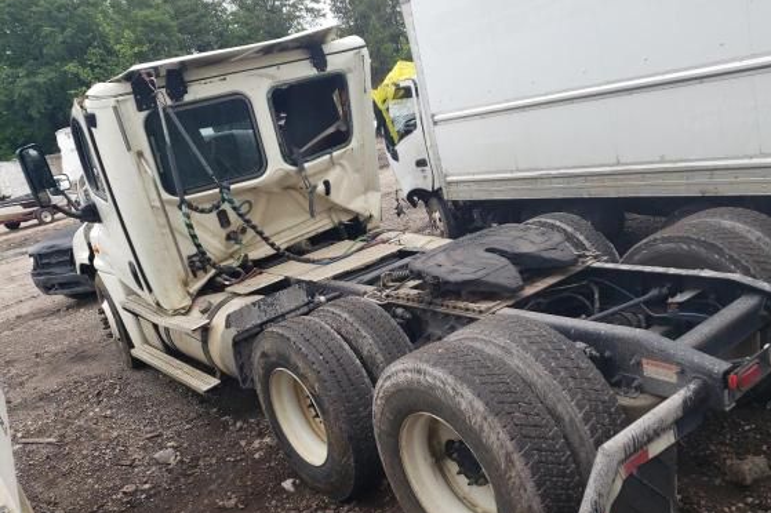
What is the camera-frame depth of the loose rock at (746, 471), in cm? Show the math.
Edge pixels: (726, 470), (770, 470)
True span parallel to the image plane ≈ 20.5 cm
Span in the image = 770 − 726 = 44 px
Focal length ≈ 690 px
Distance from the camera = focal length × true span ÷ span in the image = 690 × 20.5 ÷ 44 = 321.5 cm
